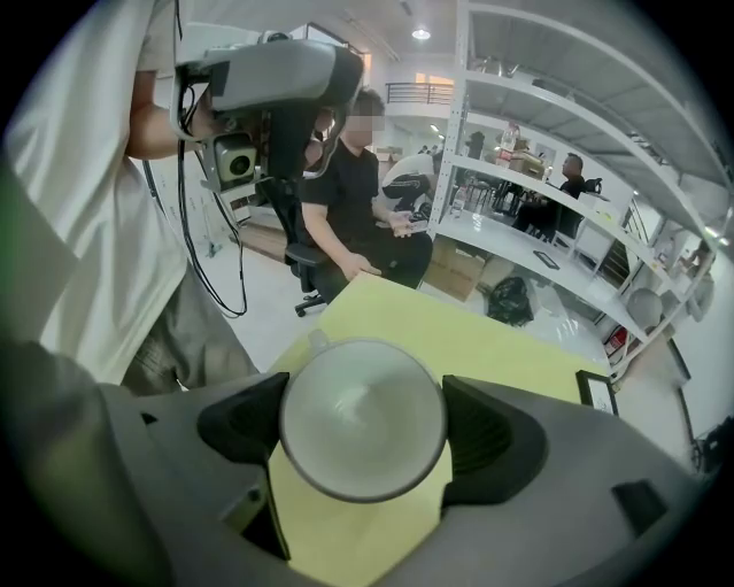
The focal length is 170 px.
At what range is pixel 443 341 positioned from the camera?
250mm

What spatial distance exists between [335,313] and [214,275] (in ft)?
7.024

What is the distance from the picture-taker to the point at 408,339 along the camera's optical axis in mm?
254

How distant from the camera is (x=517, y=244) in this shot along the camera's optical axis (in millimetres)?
858

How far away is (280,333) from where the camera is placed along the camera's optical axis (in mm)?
1150

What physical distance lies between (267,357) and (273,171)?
3.926 feet

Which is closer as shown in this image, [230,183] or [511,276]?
[230,183]

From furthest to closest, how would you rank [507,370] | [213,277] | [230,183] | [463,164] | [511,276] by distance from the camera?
[213,277], [511,276], [463,164], [507,370], [230,183]

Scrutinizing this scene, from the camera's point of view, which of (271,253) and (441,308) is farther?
(271,253)

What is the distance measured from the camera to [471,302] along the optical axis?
45.04 inches

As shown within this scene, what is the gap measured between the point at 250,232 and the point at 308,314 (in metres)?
1.773

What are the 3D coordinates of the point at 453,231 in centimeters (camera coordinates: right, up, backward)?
(48.0, 34.4, -87.0)

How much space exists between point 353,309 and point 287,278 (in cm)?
147.6

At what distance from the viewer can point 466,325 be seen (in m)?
0.270

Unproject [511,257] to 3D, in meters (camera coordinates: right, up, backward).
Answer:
(0.786, 0.190, -0.767)

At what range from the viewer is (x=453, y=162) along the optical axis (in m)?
0.654

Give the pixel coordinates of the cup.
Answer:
[358, 402]

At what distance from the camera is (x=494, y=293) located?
1067 millimetres
